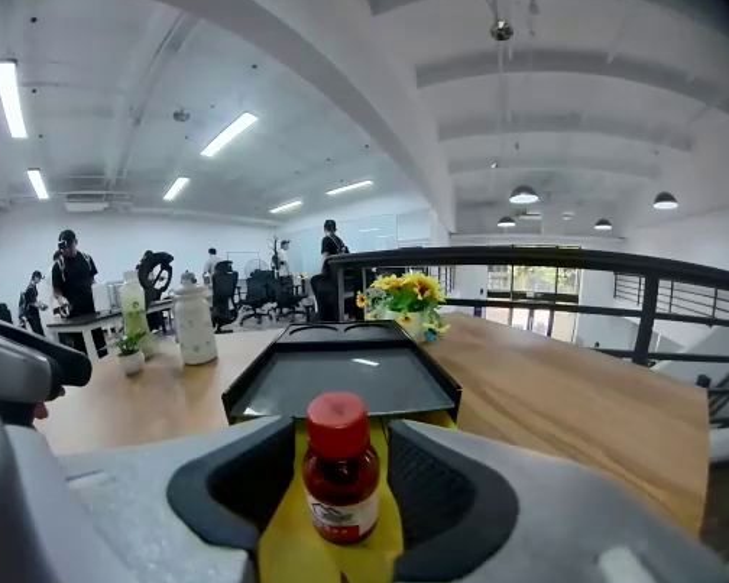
Q1. Find the difference in distance from the camera, the surface at <515, 180> versus the surface at <255, 408>. Roughly is fine.
A1. 4.32 m

Q2. How far would I have to move to get from the red cap at <334, 414> to the surface at <515, 180> in a straight line? Roughly is fine.
A2. 6.30 m

Q3. The red cap at <334, 414> — depth? Roughly is fine.
A3. 0.09 m

Q4. Is the distance from the camera to the small bottle at <340, 472> greater than the distance to the surface at <272, 320>?
A4. nope

Q5. Could you estimate how far the surface at <543, 342> is from the camera? Roughly is fine.
A5. 0.46 m

